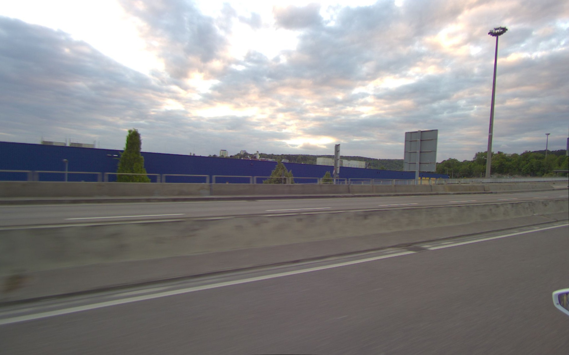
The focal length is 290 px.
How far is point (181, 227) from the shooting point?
16.1 feet

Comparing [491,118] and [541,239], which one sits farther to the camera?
[491,118]

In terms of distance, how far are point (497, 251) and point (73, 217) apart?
35.5ft

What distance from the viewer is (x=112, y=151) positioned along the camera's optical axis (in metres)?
44.9

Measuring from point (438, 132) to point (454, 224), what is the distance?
1872cm

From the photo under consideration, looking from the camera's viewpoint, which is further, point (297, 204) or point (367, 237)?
point (297, 204)

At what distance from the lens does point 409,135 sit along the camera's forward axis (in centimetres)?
2737

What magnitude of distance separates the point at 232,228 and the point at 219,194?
9744 mm

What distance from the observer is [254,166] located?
5981cm

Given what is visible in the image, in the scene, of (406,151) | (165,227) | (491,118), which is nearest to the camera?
(165,227)

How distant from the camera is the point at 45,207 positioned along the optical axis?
9941 millimetres

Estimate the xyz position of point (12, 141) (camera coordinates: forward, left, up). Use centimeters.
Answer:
(3823, 3592, 475)

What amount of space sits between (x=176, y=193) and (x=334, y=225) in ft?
31.2

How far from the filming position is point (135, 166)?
42558 mm

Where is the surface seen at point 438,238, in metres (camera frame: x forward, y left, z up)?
(7.39, -3.85, -1.44)

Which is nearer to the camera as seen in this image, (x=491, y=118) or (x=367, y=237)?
(x=367, y=237)

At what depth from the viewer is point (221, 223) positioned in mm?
5270

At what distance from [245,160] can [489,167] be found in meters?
51.4

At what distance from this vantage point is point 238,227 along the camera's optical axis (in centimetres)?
536

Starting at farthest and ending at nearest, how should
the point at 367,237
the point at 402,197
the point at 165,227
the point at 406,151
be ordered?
the point at 406,151 → the point at 402,197 → the point at 367,237 → the point at 165,227

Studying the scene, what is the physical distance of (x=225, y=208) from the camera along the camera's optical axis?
11.2 meters

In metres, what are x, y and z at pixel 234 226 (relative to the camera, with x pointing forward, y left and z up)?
(5.38, 0.97, -0.83)

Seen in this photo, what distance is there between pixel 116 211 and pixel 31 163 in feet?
136
